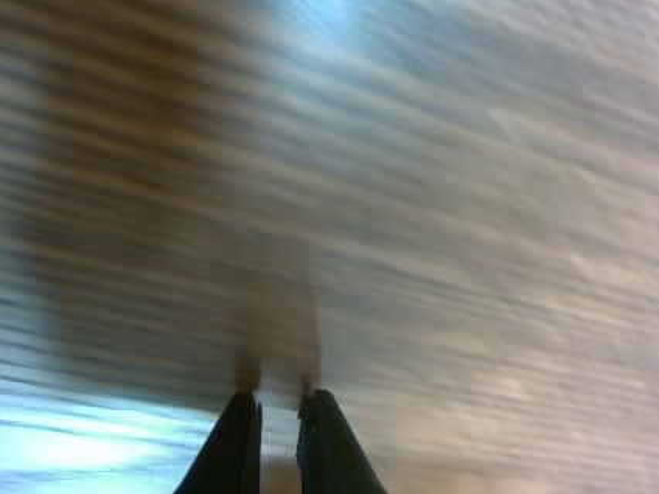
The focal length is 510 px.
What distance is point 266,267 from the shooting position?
0.290ft

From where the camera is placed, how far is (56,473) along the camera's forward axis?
0.092 metres

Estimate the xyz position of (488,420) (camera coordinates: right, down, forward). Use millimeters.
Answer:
(35, 38, 117)

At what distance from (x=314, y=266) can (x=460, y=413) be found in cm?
5.1

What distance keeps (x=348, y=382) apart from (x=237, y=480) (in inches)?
1.67

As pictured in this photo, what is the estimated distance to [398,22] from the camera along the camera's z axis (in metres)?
0.079

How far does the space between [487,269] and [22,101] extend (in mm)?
85

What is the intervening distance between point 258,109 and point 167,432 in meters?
0.064

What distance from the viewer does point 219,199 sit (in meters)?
0.082

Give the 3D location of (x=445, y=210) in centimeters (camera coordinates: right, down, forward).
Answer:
(2.1, -0.7, 9.4)

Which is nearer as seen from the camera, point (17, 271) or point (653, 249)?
point (17, 271)

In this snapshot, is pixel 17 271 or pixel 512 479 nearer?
pixel 17 271

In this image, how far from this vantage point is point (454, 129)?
88 mm

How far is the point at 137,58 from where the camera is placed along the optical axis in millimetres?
70

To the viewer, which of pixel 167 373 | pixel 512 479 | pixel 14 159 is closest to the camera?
pixel 14 159

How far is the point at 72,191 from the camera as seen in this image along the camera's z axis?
74 mm

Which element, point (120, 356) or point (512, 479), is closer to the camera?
point (120, 356)

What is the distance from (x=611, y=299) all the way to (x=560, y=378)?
0.021m

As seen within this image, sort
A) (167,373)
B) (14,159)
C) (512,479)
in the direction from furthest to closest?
(512,479), (167,373), (14,159)

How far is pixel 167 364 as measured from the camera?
3.54 inches

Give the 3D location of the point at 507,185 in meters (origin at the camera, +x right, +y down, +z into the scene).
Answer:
(0.032, -0.011, 0.095)

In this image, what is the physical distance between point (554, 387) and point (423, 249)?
50 mm

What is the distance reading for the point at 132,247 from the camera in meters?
0.080
